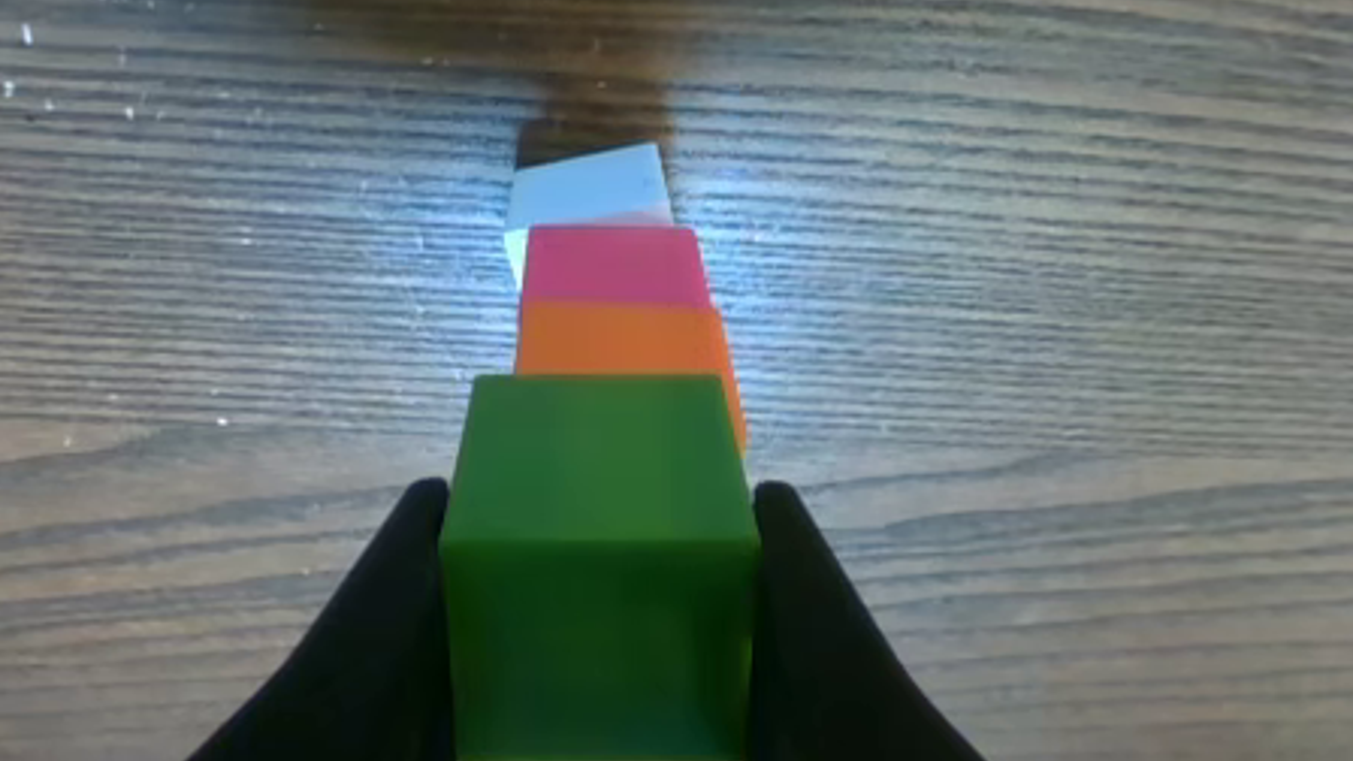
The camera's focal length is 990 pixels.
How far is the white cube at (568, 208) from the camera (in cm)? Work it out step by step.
True size: about 2.7 cm
Opposite edges: (504, 225), (665, 185)
Size in the image = sqrt((665 - 504)^2 + (225 - 185)^2) = 166 px
Depth = focal length * true size / size in the image = 990 * 2.7 / 166 = 16.1 cm
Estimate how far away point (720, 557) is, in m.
0.078
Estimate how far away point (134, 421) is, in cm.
19.6
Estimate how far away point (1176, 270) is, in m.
0.183
